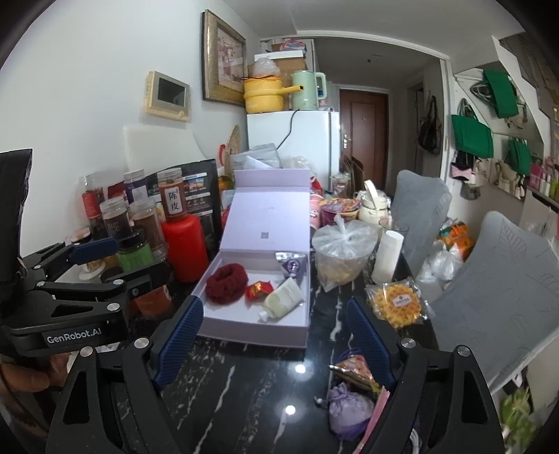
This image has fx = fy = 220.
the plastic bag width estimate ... 6.4 inches
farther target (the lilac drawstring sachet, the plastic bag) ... the plastic bag
